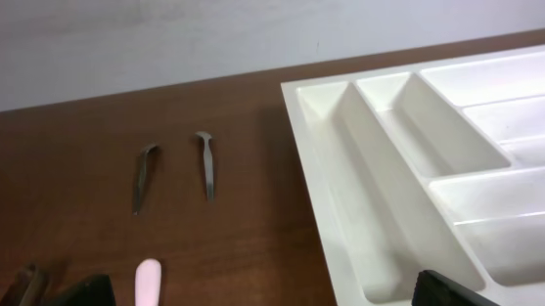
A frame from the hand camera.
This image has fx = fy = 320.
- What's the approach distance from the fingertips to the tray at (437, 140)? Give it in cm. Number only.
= 26.8
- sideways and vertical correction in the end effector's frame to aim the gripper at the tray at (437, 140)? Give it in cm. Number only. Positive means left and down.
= -19.3, 4.8
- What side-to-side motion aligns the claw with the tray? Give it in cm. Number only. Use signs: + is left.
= -19.3
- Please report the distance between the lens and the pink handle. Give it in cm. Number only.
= 27.5
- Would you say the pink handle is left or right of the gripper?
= left
